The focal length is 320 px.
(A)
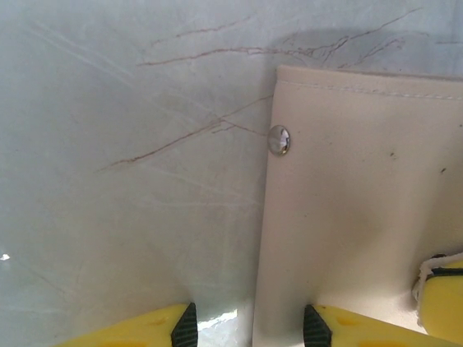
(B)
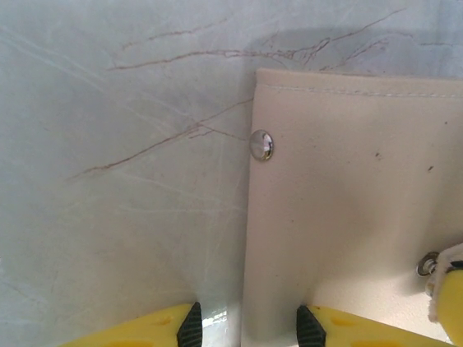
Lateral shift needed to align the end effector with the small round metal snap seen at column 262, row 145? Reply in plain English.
For the small round metal snap seen at column 262, row 145: 2 millimeters right.
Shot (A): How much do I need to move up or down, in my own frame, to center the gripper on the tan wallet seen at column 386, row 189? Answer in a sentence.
You need 40 millimeters up.
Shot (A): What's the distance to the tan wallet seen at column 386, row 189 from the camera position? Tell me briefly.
Roughly 79 millimeters.
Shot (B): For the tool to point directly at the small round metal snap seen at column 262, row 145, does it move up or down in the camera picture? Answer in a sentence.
Move up in the image.
